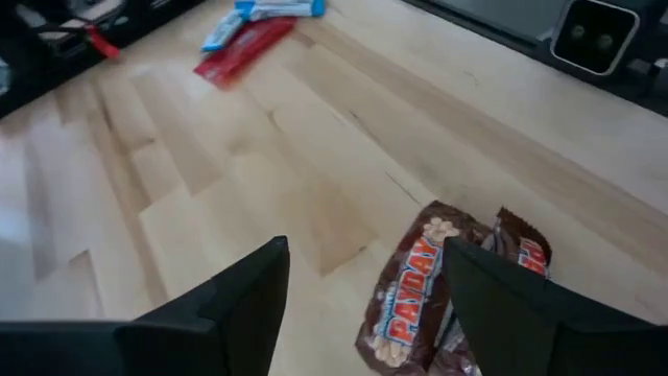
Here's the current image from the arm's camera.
the camera and the red packet at column 245, row 47 more than 20 cm apart? (Y/N) Y.
Checking: how far is the surface at column 411, row 250 from my camera right now? [centimetres] ~18.0 cm.
Which one is closer up, the surface at column 624, row 281 or the surface at column 98, row 237? The surface at column 624, row 281.
Let me know the depth of the surface at column 244, row 235. [centimetres] ~23.4 cm.
Please compare the surface at column 204, row 322 and the surface at column 289, row 99 and say which is nearer to the camera. The surface at column 204, row 322.
How far is it from the red packet at column 245, row 47 over to the surface at column 254, row 168? [centimetres] ~15.8 cm.
What's the spatial distance between the surface at column 624, row 281 and the surface at column 244, row 235? [centimetres] ~21.8 cm.
Quick one: depth of the surface at column 254, row 168? [centimetres] ~26.6 cm.
